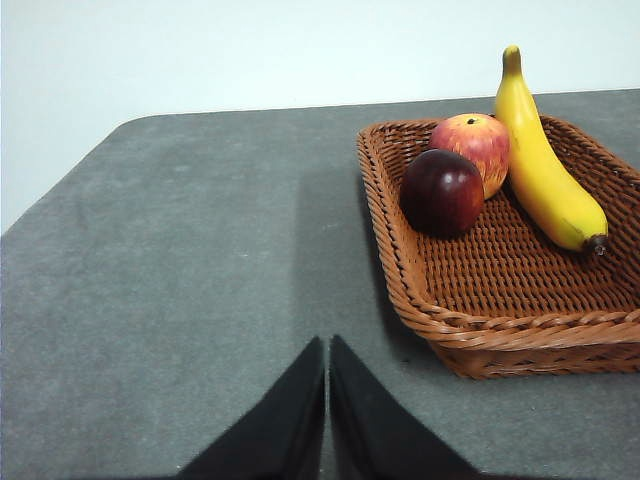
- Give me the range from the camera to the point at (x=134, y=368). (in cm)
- ~27.4 cm
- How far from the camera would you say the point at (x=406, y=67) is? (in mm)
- ~677 mm
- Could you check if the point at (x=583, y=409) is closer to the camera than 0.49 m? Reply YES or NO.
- YES
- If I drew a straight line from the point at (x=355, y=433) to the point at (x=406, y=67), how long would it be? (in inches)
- ~26.6 in
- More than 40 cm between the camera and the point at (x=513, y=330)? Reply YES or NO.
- NO
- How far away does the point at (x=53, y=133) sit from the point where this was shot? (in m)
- ~0.703 m
